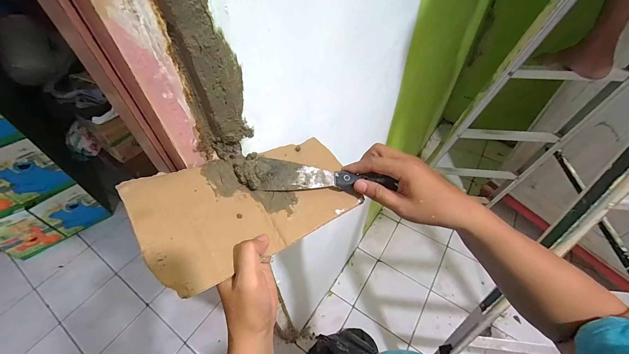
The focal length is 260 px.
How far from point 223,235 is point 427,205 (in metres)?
0.230

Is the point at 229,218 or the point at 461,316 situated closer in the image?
the point at 229,218

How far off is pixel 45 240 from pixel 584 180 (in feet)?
9.196

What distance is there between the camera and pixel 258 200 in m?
0.325

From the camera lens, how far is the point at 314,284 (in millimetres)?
1426

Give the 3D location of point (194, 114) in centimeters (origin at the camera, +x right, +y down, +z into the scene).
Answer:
(-13.8, -7.2, 30.3)

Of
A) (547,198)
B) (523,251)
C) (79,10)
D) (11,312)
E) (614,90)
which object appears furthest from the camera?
(11,312)

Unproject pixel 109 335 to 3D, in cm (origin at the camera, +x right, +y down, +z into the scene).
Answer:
(-104.6, 81.0, 135.5)

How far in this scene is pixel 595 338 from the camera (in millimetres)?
278

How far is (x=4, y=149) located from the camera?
1.275 meters

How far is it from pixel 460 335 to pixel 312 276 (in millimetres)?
749

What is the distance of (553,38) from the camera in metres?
0.925

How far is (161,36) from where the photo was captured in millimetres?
238

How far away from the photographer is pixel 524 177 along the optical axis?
1.329 metres

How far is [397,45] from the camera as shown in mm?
693

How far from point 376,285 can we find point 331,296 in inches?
10.38

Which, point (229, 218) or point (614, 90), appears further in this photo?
point (614, 90)

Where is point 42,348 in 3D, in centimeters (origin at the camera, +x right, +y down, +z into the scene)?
(-135.0, 85.4, 131.7)

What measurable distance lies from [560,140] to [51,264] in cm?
275.0

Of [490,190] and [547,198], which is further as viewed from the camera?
[490,190]

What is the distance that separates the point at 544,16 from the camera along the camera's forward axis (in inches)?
29.09

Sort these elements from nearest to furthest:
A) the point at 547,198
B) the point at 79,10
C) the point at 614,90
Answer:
the point at 79,10, the point at 614,90, the point at 547,198

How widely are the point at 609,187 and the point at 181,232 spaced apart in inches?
26.17
